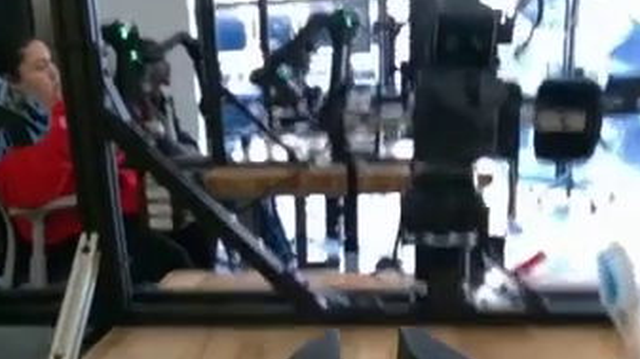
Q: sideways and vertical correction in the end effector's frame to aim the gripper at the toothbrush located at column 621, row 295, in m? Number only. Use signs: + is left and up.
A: -0.117, -0.053
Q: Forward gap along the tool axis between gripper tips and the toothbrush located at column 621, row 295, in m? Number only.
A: 0.142
